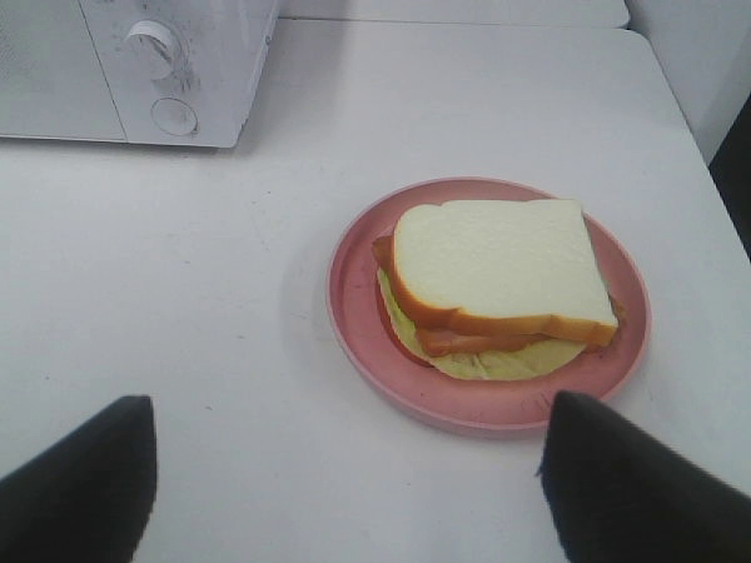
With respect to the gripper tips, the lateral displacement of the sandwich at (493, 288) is 0.094 meters right.
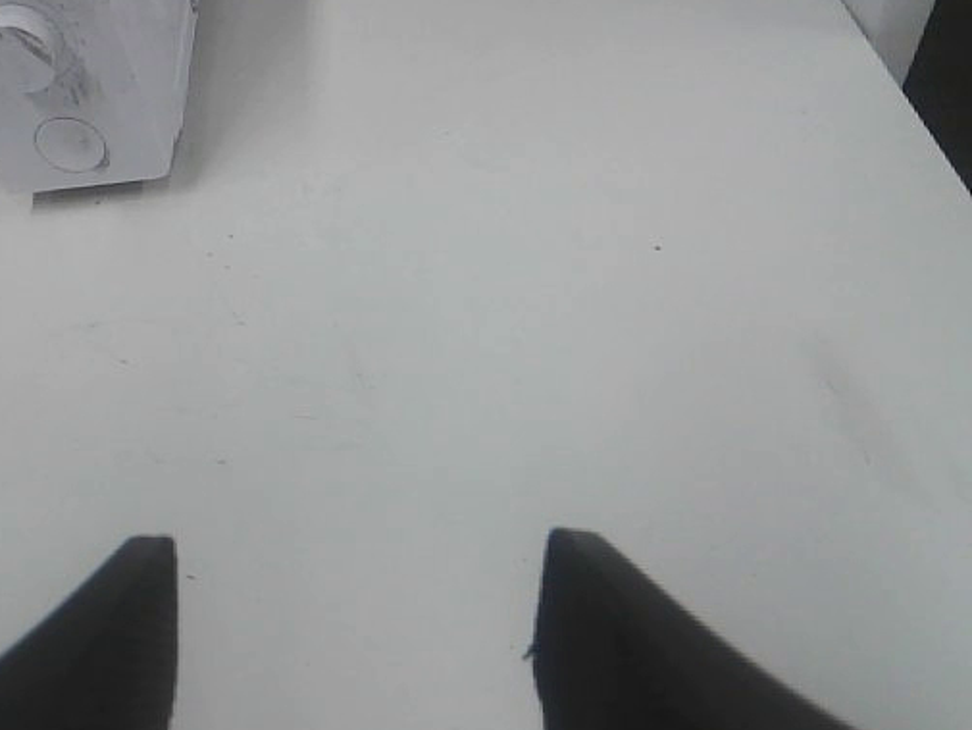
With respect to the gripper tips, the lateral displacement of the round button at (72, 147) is 0.141 meters left.
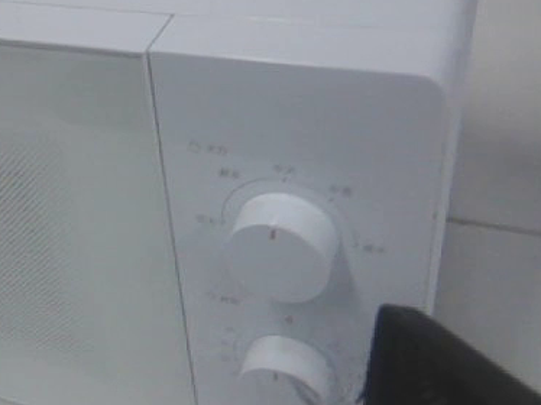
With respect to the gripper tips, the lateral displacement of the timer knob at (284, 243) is 0.043 meters right.
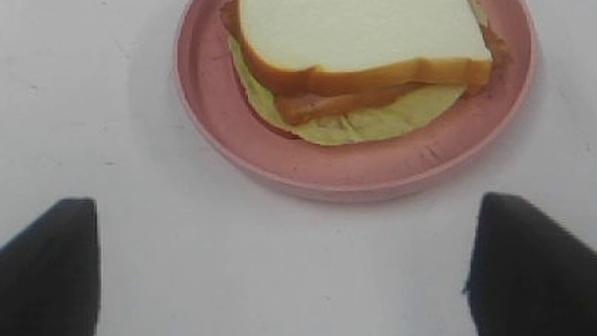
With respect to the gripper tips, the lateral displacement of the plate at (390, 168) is 0.062 meters right.
